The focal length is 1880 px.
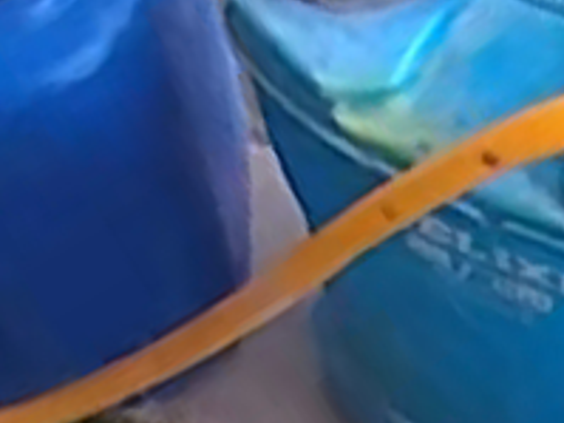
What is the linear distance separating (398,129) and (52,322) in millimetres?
288

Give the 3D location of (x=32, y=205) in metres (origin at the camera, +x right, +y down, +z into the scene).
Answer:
(-0.137, -0.003, 1.062)

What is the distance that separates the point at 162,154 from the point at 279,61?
147 mm

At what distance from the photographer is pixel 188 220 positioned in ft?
3.588

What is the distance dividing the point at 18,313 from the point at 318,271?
0.235 m

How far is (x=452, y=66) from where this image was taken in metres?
0.945

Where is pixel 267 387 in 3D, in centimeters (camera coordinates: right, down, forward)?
(-1.0, 12.8, 138.2)

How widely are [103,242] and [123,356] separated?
0.072m

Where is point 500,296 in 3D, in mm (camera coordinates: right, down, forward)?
(113, 44, 971)

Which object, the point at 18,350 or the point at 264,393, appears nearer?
the point at 18,350

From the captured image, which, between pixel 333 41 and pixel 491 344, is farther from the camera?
pixel 491 344

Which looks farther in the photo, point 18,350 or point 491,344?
point 18,350

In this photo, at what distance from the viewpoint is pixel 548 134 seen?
0.864 meters

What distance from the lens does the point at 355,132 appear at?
93.2cm

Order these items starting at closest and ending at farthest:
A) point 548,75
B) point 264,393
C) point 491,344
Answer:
1. point 548,75
2. point 491,344
3. point 264,393

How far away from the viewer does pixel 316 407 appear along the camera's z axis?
1365 mm

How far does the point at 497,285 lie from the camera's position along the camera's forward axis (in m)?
0.965

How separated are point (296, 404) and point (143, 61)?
1.217 feet

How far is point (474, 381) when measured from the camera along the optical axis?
3.631 feet

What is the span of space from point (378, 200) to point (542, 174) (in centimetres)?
8.3

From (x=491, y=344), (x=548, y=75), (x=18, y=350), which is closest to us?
(x=548, y=75)

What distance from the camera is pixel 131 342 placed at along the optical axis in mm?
1113

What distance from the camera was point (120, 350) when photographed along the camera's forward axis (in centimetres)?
111.2
